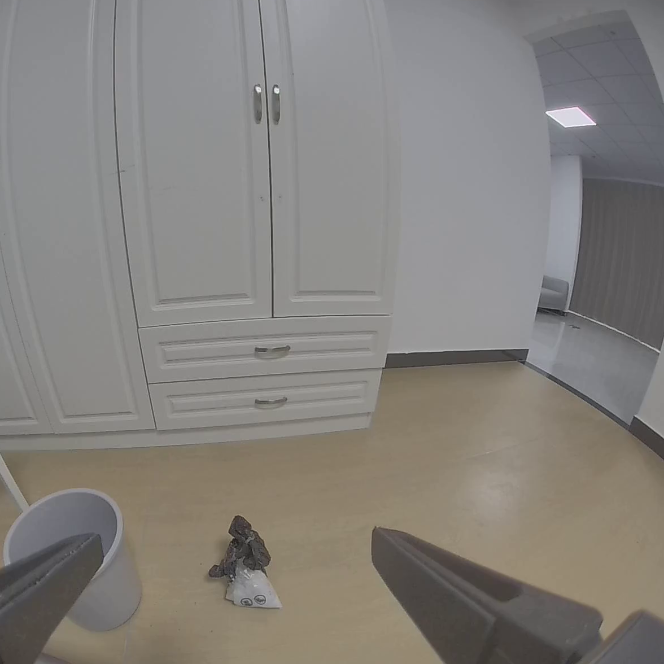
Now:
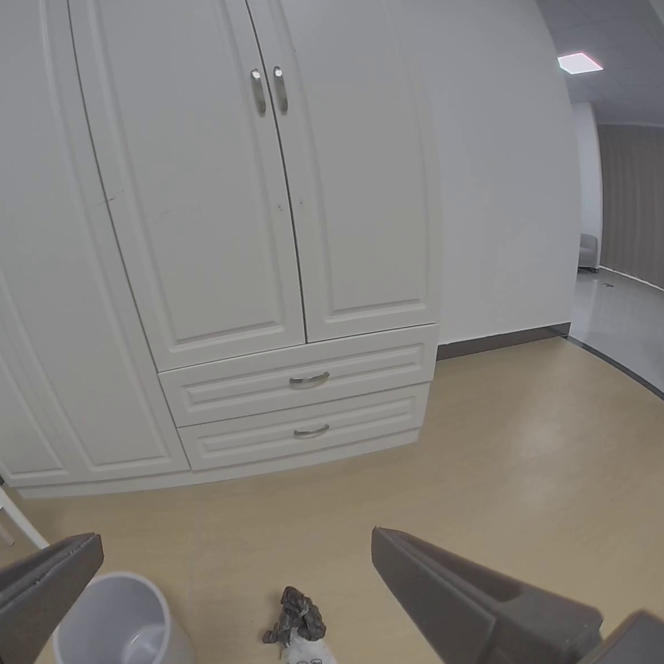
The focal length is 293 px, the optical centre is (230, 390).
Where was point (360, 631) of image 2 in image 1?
[304, 578]
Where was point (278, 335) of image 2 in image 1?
[248, 307]
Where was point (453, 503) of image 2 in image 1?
[398, 479]
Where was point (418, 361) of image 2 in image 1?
[371, 347]
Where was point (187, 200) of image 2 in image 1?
[186, 182]
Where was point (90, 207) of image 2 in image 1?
[104, 175]
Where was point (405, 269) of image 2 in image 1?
[363, 263]
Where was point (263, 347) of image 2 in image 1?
[234, 316]
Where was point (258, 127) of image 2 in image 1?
[253, 132]
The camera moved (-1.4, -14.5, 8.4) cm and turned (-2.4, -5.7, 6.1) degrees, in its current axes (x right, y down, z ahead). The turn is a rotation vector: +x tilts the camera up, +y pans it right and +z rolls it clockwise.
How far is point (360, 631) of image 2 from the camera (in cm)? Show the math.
In image 1: (304, 578)
Lens distortion: too large to triangulate
Depth by eye ≈ 49.3 cm
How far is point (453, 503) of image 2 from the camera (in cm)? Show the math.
In image 1: (398, 479)
Lens distortion: too large to triangulate
Depth by eye ≈ 69.3 cm
